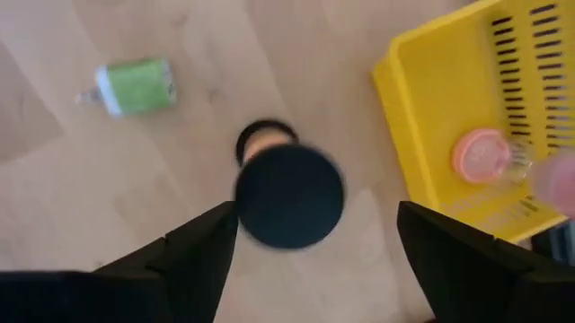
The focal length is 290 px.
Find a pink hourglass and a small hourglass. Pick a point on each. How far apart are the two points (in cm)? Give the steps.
Pink hourglass: at (486, 154), depth ≈ 20.7 cm
Small hourglass: at (289, 195), depth ≈ 10.0 cm
Difference across the image ≈ 14.3 cm
Depth difference = 20.7 - 10.0 = 10.7 cm
Total distance = √(difference across the image² + depth difference²) = √(14.3² + 10.7²) = 17.9 cm
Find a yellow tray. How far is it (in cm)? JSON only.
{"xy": [450, 99], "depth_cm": 20.5}
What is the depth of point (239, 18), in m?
0.172
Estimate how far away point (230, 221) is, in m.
0.096
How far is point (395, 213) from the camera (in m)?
0.223
